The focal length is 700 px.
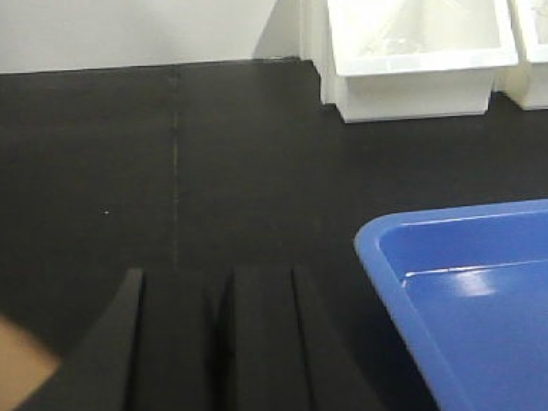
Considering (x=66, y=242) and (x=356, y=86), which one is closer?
(x=66, y=242)

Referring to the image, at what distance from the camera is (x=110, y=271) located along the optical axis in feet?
1.456

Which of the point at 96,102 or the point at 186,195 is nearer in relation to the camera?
the point at 186,195

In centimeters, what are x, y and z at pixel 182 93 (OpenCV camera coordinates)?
(-9.3, -11.3, 70.5)

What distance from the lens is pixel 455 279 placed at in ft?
1.420

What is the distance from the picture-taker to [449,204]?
1.688 ft

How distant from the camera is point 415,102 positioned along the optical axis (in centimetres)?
62.9

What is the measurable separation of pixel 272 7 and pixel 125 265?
16.90 inches

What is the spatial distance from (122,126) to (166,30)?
183 mm

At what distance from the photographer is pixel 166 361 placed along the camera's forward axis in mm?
91

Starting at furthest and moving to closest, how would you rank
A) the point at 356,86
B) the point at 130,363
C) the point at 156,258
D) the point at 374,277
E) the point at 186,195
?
the point at 356,86 > the point at 186,195 > the point at 156,258 > the point at 374,277 > the point at 130,363

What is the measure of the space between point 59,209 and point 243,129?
0.191m

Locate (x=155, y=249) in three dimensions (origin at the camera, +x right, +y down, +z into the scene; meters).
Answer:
(-0.079, 0.030, 0.466)

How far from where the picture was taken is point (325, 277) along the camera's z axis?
0.438 metres

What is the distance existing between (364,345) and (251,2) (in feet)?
1.619

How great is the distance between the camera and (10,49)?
2.458ft

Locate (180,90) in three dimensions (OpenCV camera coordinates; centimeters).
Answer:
(-9.5, -11.8, 71.3)

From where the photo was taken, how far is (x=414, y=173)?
1.814ft

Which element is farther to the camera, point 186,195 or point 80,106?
point 80,106

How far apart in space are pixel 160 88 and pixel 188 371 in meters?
0.652

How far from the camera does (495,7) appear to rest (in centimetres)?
61.2

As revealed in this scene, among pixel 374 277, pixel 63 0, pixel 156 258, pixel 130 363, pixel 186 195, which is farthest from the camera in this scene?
pixel 63 0

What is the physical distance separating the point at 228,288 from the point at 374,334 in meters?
0.297
